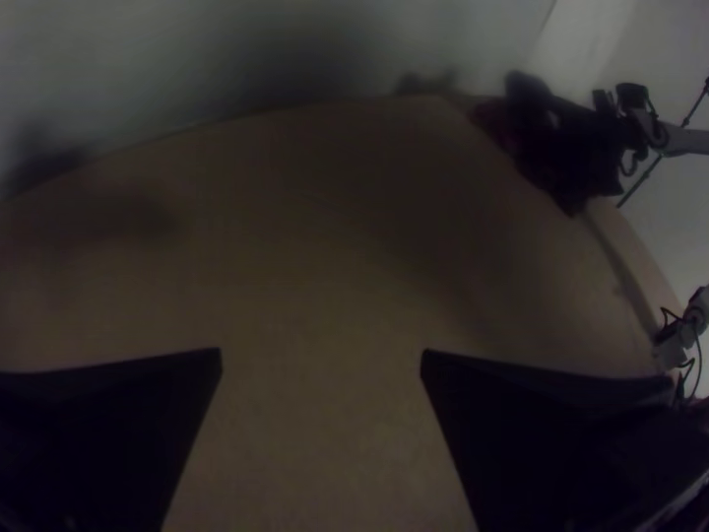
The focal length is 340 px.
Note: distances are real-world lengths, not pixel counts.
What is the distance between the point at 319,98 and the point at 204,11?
1.037ft

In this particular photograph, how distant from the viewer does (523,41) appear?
31.78 inches

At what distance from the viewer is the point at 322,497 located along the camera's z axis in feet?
0.698

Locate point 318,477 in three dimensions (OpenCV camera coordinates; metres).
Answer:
(-0.024, 0.160, 0.221)

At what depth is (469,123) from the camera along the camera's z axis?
600 mm

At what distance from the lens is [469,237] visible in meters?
0.407

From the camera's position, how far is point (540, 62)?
3.098ft

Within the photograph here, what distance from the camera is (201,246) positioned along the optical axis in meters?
0.305

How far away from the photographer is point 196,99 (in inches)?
19.04

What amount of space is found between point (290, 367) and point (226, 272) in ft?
0.351

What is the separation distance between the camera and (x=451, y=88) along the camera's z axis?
0.841 metres

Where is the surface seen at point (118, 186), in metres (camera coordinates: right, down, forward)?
(-0.271, -0.095, 0.318)

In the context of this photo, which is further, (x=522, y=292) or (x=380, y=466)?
(x=522, y=292)

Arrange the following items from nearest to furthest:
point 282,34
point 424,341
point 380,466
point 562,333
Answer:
point 380,466
point 424,341
point 562,333
point 282,34

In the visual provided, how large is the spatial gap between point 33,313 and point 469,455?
361 mm

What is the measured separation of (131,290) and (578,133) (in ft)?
2.400

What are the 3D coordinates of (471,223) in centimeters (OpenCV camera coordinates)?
(15.3, -5.6, 42.4)

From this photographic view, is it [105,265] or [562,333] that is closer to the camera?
[105,265]

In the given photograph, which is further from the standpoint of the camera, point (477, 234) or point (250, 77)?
point (250, 77)

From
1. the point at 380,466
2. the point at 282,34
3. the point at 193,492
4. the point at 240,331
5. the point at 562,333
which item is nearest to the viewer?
the point at 193,492

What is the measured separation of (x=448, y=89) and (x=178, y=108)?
2.326 ft

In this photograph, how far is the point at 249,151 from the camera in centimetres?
39.7

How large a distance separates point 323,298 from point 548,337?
0.273 m
